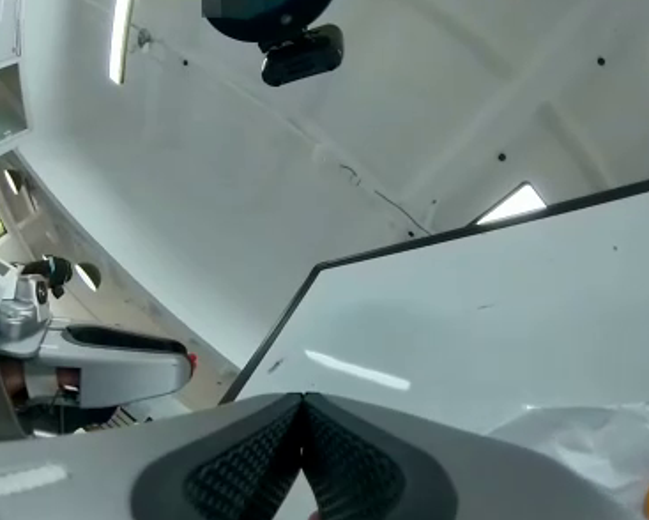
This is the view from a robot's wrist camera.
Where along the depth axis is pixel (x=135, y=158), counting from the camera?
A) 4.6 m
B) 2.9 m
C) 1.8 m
B
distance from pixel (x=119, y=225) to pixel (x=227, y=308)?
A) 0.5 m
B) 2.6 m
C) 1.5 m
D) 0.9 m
C
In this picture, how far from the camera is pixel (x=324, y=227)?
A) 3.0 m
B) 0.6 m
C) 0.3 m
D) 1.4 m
A
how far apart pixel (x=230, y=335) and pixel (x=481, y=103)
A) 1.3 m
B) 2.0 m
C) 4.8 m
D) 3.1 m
D
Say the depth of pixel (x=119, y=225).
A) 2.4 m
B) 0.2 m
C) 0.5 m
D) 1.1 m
A
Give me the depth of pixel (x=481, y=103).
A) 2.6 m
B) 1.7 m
B
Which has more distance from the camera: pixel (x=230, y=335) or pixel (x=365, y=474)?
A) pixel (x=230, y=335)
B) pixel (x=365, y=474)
A
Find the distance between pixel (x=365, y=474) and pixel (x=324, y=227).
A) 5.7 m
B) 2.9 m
B
